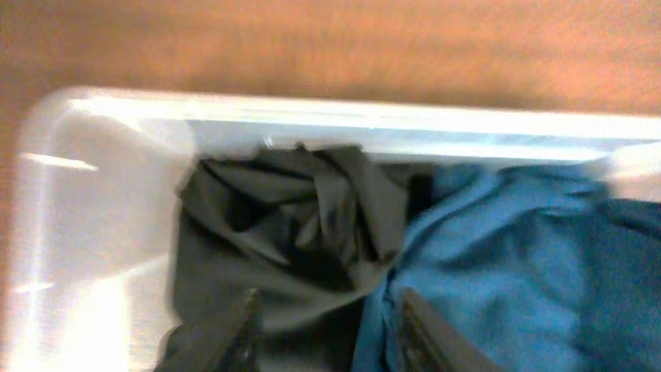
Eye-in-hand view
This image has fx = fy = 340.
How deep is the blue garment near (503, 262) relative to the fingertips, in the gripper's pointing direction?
100 millimetres
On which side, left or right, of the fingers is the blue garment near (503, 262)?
Right
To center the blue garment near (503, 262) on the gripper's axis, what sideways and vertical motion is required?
Right by 110 millimetres, down by 65 millimetres
